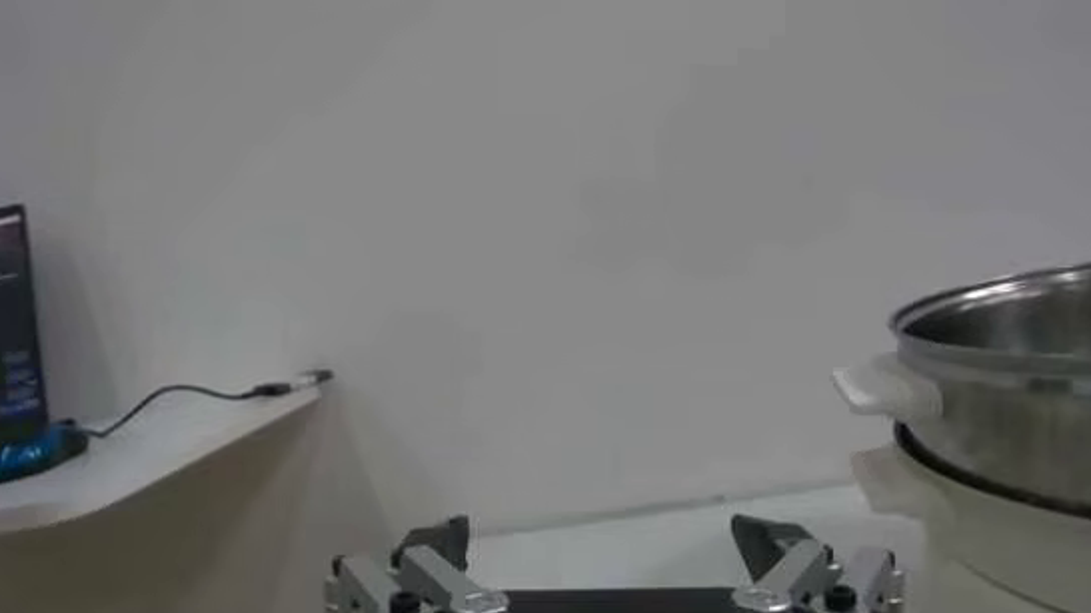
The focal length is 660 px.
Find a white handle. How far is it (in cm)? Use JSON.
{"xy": [884, 388], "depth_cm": 36.0}
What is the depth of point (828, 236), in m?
0.657
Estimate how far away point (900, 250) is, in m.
0.654
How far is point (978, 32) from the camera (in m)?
0.608
